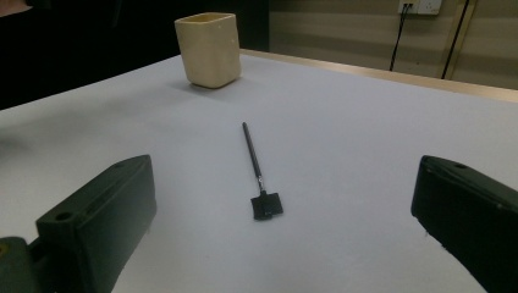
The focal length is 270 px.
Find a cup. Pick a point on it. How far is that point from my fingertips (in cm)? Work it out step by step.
Where the fingertips would meet: at (279, 161), depth ≈ 11.2 cm
Cup: at (208, 49), depth ≈ 42.0 cm
Ahead = object depth - fingertip depth = 42.0 - 11.2 = 30.8 cm
Right of the fingertips ≈ -8.8 cm
Down from the fingertips ≈ -15.9 cm
Total distance = √(ahead² + right² + down²) = √(30.8² + (-8.8)² + (-15.9)²) = 35.8 cm
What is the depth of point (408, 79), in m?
0.47
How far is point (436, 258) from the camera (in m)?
0.18
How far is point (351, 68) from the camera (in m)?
0.53
